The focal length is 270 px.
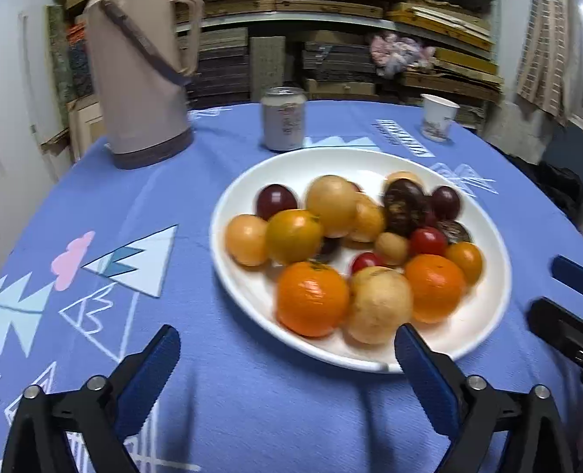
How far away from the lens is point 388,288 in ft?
0.448

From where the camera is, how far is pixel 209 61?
3.531ft

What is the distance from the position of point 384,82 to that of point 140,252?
1434 millimetres

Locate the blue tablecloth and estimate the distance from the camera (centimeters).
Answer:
[243, 425], 12.5 centimeters

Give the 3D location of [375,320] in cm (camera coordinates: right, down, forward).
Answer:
(4.5, 4.4, 13.3)

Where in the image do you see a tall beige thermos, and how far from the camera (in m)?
[141, 63], 0.275 m

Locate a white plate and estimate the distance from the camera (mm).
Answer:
(492, 303), 152 mm

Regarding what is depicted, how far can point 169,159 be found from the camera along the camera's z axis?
1.250 feet

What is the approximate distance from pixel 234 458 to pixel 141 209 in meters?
0.275

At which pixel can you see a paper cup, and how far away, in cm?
(438,117), 41.8 cm

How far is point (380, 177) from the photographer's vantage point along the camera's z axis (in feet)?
0.969

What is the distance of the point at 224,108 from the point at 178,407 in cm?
58.8

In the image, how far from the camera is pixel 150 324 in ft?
0.569

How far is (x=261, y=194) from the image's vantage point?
214 millimetres

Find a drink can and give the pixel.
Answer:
(283, 119)

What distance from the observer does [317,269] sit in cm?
15.2

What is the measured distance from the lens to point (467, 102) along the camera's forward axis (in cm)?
119.7

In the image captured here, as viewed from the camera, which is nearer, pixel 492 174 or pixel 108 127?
pixel 108 127

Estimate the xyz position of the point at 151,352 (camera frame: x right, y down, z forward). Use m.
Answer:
(-0.051, 0.042, 0.081)

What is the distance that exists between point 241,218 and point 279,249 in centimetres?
4.4

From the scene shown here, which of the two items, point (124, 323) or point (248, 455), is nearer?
point (248, 455)
